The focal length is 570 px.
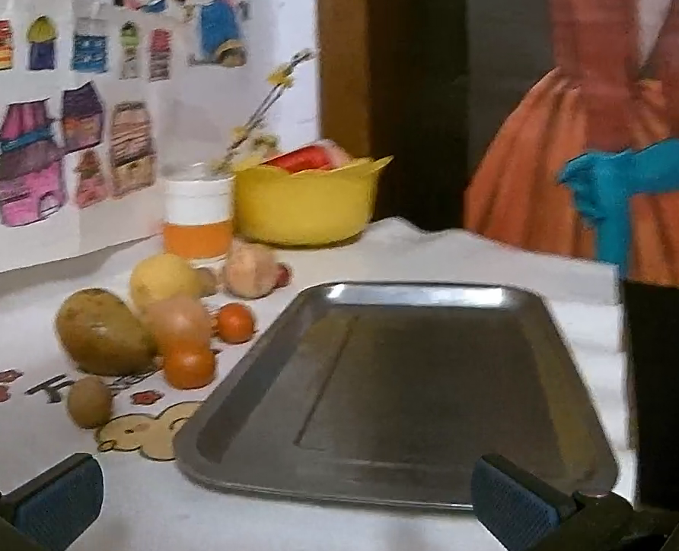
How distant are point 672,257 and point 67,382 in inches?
36.83

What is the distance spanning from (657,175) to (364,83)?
0.515m

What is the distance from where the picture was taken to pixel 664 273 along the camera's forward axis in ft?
2.898

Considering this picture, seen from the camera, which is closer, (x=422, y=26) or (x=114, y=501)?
(x=114, y=501)

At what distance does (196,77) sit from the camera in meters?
0.660

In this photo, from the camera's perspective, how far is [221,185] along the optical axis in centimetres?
60.9

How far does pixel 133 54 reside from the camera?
0.556 meters

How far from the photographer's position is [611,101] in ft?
2.790

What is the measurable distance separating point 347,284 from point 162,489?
293mm

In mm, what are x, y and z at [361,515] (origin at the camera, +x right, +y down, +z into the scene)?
(10, 99, 222)

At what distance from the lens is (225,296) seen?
508 mm

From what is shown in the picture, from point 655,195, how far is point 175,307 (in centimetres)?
82.7

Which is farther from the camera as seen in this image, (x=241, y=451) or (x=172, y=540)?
(x=241, y=451)

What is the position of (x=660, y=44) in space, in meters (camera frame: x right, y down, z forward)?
(0.542, -0.394, 0.790)

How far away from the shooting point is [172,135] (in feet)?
2.091

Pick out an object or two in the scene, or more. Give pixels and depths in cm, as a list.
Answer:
- small brown kiwi-like fruit (90, 400): 27.6 cm
- yellow bowl (307, 201): 64.3 cm
- empty metal tray (403, 391): 33.6 cm
- large brownish-green mango (103, 332): 33.0 cm
- yellow round fruit (167, 279): 41.4 cm
- white-and-orange cup (199, 220): 60.7 cm

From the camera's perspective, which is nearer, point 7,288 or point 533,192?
point 7,288

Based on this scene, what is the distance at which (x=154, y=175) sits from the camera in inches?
24.22
